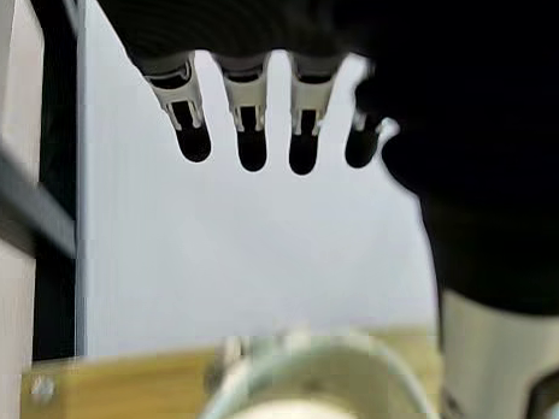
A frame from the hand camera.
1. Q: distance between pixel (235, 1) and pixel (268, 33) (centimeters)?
0.9 cm
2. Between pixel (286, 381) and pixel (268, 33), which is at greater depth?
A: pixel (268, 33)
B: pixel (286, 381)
B
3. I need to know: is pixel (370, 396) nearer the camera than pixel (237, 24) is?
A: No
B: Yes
A
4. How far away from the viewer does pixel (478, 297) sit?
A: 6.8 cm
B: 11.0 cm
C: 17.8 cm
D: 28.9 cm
A
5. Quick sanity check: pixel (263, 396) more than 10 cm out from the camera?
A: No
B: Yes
B
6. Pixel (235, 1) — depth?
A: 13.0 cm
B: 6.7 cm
B
